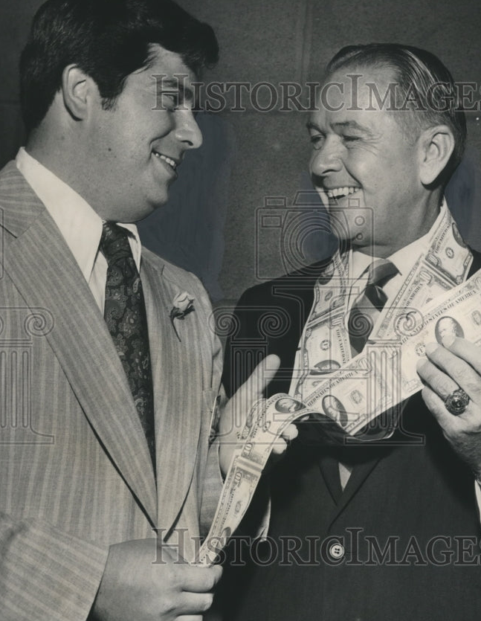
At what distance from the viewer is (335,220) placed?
240cm

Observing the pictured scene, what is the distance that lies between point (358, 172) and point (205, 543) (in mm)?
993

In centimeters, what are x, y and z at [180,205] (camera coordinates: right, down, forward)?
(-15, -27, 240)

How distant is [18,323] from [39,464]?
326 millimetres

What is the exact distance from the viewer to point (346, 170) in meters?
2.38

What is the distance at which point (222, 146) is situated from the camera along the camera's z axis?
2.44 meters

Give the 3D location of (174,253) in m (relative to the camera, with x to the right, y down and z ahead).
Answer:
(-0.17, -0.15, 2.41)

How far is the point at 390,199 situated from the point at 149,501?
0.95m

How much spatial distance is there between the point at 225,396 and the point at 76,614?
66cm

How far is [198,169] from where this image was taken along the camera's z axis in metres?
2.41

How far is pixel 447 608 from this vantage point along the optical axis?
2256mm

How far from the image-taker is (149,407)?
2.23m

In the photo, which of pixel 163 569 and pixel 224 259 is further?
pixel 224 259

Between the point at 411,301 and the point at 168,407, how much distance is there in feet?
2.17

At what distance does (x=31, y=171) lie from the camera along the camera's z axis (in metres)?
2.24

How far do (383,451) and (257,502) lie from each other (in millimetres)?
337

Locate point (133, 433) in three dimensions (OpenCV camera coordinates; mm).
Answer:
(-246, 282, 2138)

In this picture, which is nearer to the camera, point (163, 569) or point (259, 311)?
point (163, 569)

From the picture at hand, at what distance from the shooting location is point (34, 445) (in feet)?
6.97

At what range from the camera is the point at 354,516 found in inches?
90.3
